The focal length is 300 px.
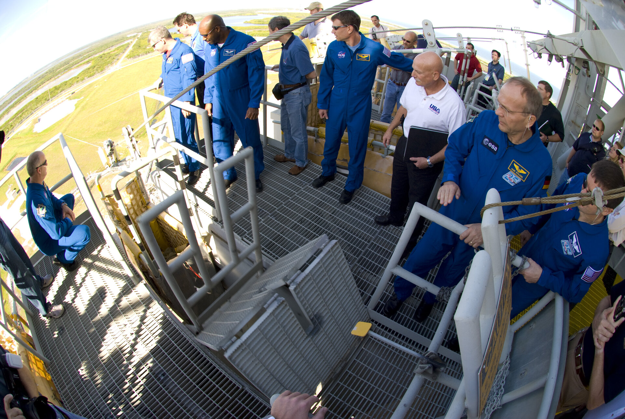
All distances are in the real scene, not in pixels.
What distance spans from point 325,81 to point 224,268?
207 cm

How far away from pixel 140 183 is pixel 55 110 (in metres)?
16.7

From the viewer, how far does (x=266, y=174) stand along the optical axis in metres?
3.70

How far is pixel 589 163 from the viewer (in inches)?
121

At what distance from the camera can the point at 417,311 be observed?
239 cm

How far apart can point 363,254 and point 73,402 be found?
241cm

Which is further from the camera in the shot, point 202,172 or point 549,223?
point 202,172

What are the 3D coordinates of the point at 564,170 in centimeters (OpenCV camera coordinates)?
(322, -49, 386)

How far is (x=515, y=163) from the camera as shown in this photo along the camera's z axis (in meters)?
1.81

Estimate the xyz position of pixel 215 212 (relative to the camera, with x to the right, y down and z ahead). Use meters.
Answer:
(-0.97, 0.03, 3.03)

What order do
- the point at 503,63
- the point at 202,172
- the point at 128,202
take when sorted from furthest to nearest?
the point at 503,63
the point at 202,172
the point at 128,202

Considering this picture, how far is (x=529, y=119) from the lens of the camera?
5.52 ft

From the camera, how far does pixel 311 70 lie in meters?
3.19

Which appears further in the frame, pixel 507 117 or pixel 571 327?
pixel 571 327

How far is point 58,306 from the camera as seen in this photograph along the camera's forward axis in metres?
2.64

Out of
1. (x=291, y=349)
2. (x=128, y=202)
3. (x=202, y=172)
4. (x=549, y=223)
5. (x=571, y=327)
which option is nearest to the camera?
(x=291, y=349)

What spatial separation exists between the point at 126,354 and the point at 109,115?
18.9m

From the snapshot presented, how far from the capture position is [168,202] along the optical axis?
55.2 inches

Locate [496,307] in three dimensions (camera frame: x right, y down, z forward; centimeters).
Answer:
(57, 30, 93)

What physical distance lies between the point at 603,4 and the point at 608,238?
2.34 m

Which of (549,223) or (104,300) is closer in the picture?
(549,223)

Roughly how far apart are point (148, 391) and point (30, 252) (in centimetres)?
1112

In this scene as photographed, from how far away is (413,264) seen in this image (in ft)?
7.51
